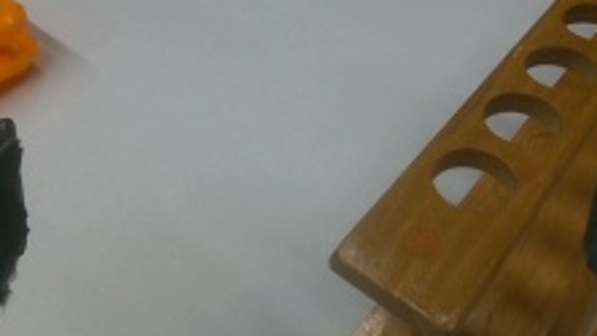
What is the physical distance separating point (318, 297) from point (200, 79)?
0.155m

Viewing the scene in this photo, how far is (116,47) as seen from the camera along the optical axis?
0.367 metres

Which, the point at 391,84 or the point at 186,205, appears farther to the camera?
the point at 391,84

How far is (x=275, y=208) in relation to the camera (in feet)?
0.903

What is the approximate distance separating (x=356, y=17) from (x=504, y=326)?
215 mm

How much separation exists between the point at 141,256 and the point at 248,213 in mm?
52

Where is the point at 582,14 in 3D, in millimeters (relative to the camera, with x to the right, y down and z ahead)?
(105, -58, 224)

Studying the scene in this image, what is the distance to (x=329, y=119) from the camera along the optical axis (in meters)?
0.312

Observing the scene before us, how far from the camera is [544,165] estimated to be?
173 millimetres

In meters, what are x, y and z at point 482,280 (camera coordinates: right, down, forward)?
(0.045, 0.027, 0.151)

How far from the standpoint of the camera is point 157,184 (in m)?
0.289

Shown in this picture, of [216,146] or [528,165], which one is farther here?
[216,146]

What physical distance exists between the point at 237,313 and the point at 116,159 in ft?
0.366

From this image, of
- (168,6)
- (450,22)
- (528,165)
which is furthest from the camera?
(168,6)

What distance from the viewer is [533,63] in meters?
0.209

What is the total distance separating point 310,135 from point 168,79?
98 mm

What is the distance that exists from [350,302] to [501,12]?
0.709 ft

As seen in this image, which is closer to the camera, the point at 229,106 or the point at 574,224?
the point at 574,224

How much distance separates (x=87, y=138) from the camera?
0.313 metres

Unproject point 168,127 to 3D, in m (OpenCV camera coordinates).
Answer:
(-0.072, -0.022, 0.315)

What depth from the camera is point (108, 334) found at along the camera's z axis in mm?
239

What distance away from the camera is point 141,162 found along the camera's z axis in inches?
11.80

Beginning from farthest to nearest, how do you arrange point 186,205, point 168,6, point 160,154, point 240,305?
point 168,6
point 160,154
point 186,205
point 240,305
